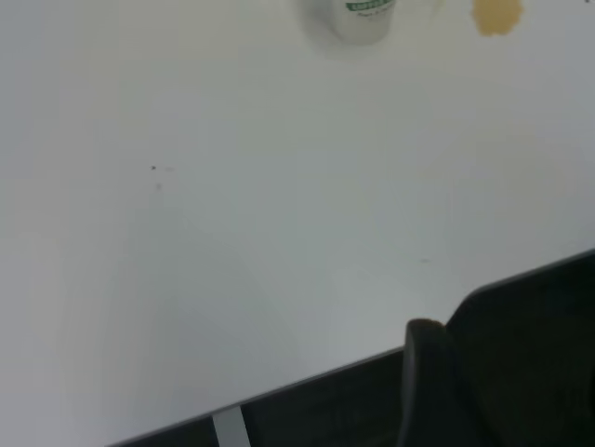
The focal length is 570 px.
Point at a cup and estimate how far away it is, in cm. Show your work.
Location: (356, 17)
Endpoints: (331, 22), (390, 22)
Span in pixels = 390 − 331 = 59 px
Physical span ≈ 6.2 cm
Depth = focal length × physical span / span in pixels = 570 × 6.2 / 59 = 59.9 cm
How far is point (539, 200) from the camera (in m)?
0.521
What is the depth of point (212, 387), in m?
0.471
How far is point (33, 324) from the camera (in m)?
0.500
